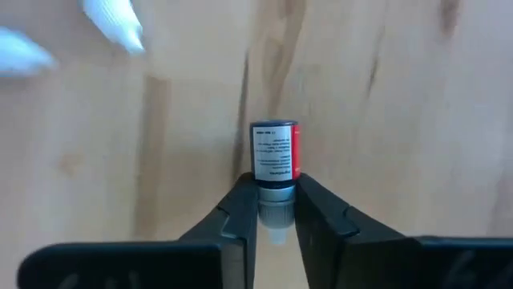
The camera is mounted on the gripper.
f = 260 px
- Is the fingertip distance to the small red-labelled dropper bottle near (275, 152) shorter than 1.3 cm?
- No
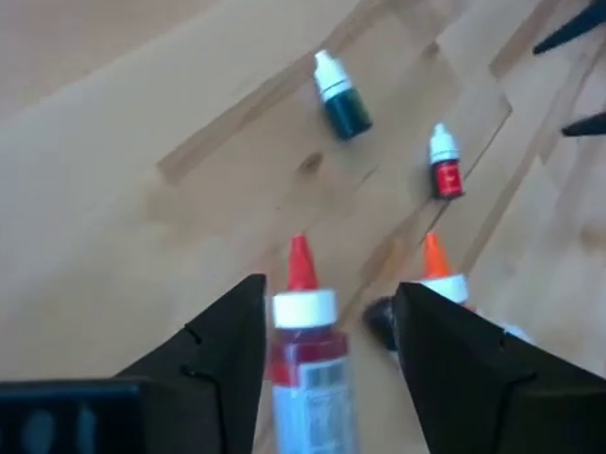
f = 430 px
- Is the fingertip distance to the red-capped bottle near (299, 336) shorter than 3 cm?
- No
